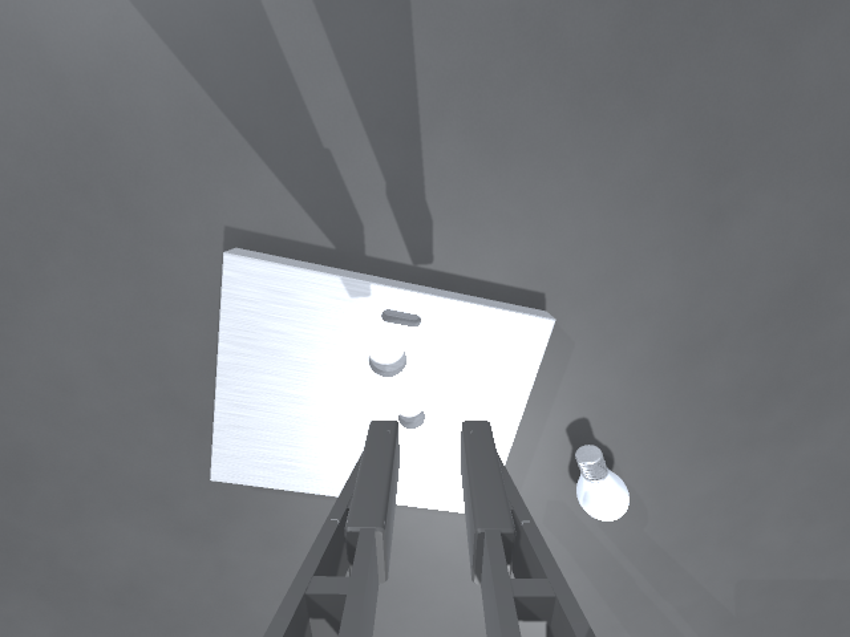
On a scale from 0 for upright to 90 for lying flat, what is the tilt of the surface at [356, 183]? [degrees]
90
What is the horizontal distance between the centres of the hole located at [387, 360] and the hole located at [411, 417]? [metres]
0.029
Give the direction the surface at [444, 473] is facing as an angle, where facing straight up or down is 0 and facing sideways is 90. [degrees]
0
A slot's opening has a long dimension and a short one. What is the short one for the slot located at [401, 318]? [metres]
0.005
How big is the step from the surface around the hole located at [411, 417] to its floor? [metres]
0.005
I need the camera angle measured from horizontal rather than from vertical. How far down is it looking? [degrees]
71
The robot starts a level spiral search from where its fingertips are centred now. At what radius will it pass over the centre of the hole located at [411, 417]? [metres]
0.026
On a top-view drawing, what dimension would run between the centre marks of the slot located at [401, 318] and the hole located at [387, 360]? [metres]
0.019
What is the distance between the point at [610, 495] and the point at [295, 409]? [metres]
0.145
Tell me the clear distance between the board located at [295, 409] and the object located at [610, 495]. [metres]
0.032
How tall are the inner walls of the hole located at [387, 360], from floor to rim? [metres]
0.005
